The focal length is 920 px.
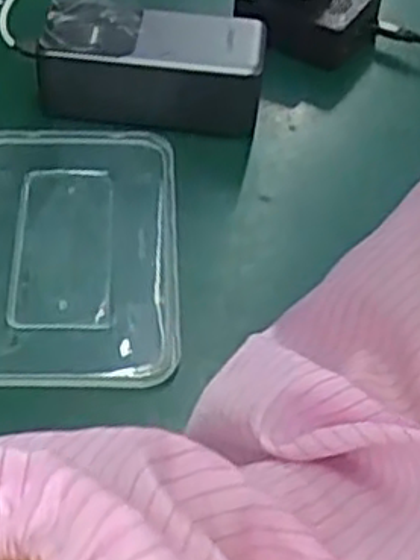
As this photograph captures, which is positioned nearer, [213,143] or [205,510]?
[205,510]

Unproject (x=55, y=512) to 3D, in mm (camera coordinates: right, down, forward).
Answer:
(-31, 46, 188)

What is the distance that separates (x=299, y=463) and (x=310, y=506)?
0.057 feet

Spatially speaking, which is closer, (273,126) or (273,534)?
(273,534)

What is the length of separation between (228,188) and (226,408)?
0.736 ft

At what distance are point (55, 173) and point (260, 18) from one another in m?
0.154

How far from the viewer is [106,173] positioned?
512 millimetres

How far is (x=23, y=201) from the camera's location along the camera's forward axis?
19.42 inches

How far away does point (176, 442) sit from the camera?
24.0 cm

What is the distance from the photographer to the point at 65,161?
20.40 inches

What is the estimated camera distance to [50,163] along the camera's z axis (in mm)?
516

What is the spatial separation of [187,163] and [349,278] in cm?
19.8

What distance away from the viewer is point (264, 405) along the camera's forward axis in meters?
0.306

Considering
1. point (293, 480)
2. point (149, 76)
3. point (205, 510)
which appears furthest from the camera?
point (149, 76)

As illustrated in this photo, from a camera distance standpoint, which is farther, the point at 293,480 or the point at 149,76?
the point at 149,76

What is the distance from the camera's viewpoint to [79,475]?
191mm

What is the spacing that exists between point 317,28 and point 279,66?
0.038 meters

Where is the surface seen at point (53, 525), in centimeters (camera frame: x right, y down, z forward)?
(-3.1, 4.8, 18.7)

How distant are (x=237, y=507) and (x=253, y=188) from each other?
0.311 metres

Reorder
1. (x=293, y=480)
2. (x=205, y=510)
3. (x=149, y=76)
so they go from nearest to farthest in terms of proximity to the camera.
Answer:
(x=205, y=510), (x=293, y=480), (x=149, y=76)

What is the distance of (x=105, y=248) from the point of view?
481mm

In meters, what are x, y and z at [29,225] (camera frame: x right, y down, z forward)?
(-0.095, -0.029, 0.483)

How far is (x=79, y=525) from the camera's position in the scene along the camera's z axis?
18.5cm
